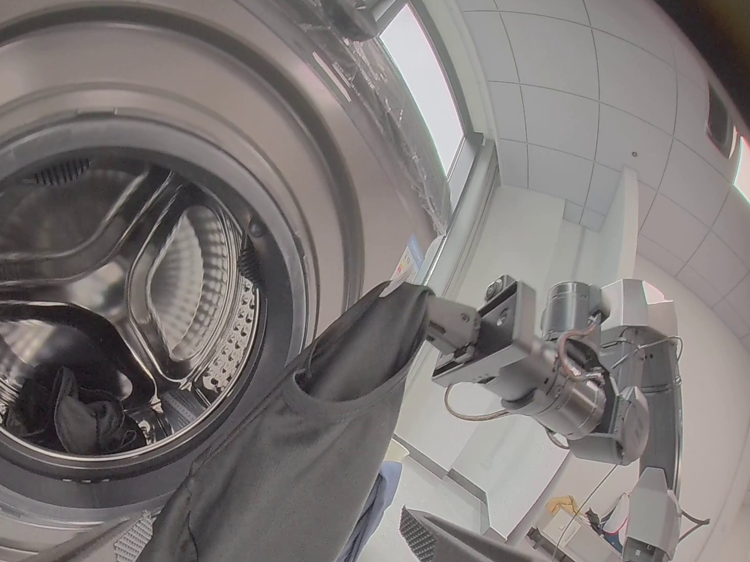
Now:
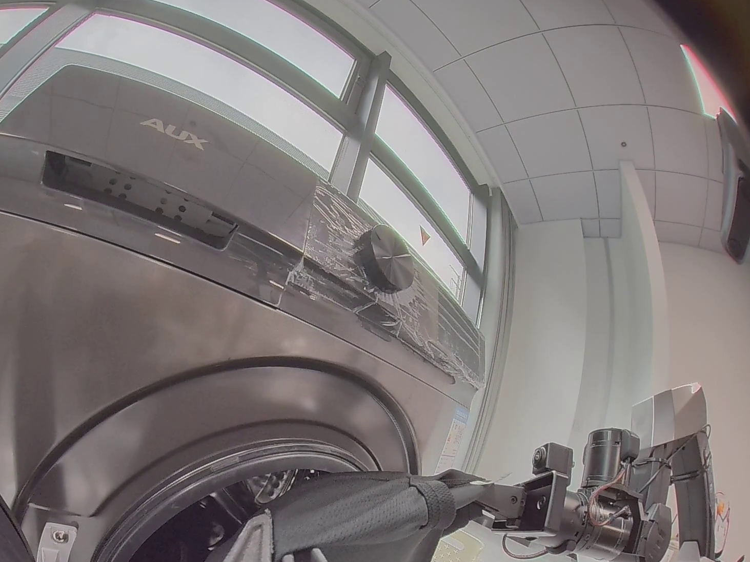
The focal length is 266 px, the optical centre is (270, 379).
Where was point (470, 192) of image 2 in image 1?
[463, 135]
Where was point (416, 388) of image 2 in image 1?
[367, 160]
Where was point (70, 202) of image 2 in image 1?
out of view
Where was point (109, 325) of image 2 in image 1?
out of view
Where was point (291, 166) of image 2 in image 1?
out of view
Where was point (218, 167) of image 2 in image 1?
out of view
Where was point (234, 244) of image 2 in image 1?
out of view
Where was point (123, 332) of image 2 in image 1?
out of view
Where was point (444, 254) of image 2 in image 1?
hidden
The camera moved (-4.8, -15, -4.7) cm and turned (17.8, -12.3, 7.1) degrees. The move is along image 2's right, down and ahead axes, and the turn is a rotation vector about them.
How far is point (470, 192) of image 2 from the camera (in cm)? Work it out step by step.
Match in image 1: (463, 135)
Lens distortion: too large to triangulate
Depth ≈ 170.8 cm
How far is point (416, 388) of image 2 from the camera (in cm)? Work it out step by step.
Match in image 1: (367, 160)
Lens distortion: too large to triangulate
Depth ≈ 26.1 cm
